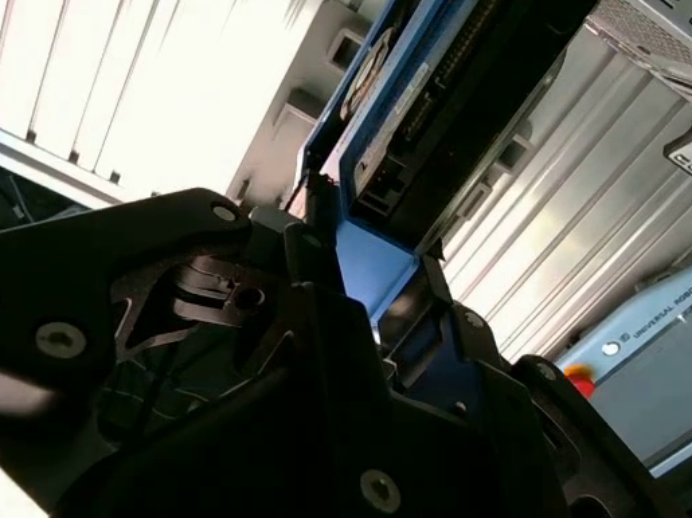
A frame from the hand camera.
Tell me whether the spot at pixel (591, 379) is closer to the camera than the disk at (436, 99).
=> no
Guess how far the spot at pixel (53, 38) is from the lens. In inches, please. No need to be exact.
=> 17 in
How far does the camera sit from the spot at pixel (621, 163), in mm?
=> 484 mm
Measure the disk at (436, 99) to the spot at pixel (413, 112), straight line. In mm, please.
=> 6 mm
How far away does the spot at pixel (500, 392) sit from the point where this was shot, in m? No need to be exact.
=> 0.10 m
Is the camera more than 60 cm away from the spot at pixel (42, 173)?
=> no
